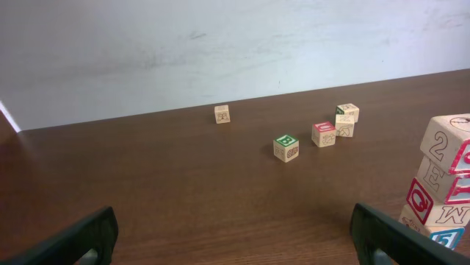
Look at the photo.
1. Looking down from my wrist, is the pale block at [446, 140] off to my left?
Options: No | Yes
No
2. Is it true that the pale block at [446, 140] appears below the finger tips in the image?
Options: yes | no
no
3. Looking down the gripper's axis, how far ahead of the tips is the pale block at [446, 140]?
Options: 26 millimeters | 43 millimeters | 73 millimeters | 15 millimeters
73 millimeters
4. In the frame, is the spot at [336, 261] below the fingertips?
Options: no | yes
yes
